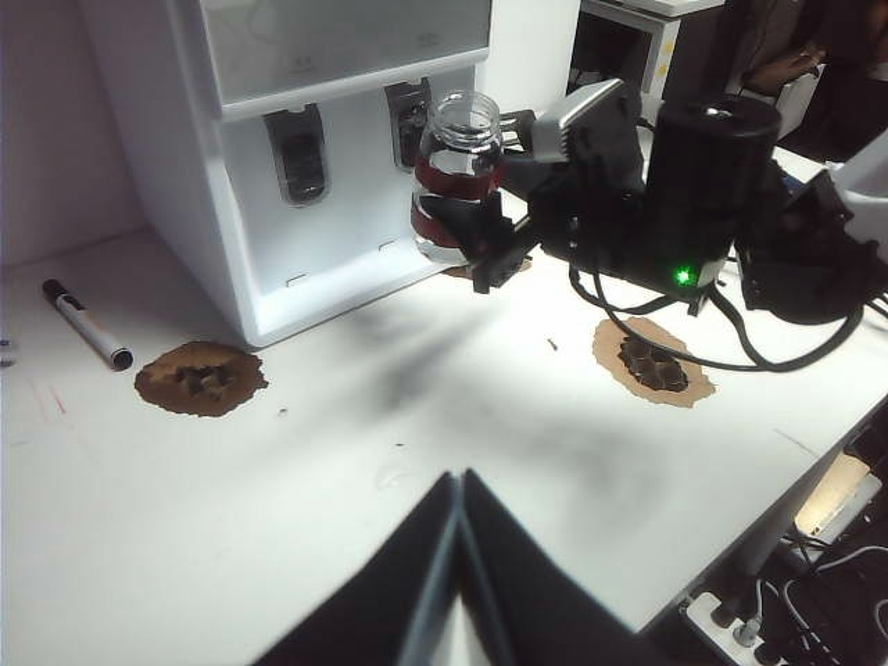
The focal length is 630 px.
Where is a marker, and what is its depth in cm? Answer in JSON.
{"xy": [118, 357], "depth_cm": 55.1}
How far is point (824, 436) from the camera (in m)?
0.515
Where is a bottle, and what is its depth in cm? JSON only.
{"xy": [461, 144], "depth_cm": 42.6}
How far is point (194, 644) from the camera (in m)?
0.385
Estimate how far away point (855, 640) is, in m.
1.105
